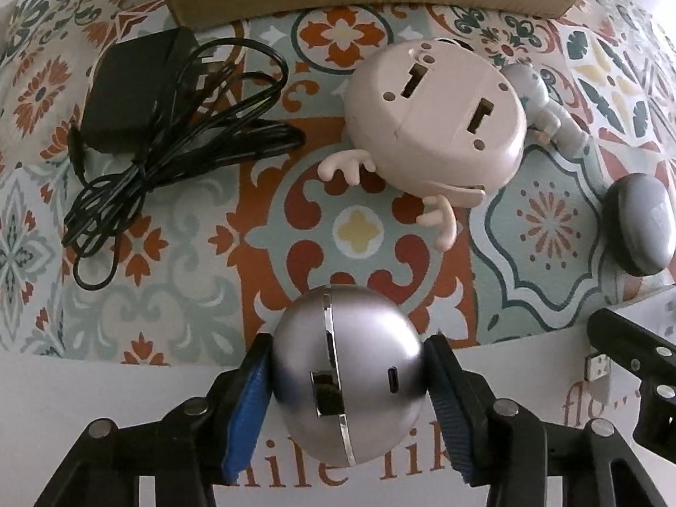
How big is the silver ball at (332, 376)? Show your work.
Actual span ≈ 4.8 cm
Edge pixels: (273, 384), (423, 365)
Span in the image = √((423 - 273)² + (384 - 365)²) = 151 px
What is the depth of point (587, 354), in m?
0.138
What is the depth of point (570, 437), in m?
0.063
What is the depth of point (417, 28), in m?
0.148
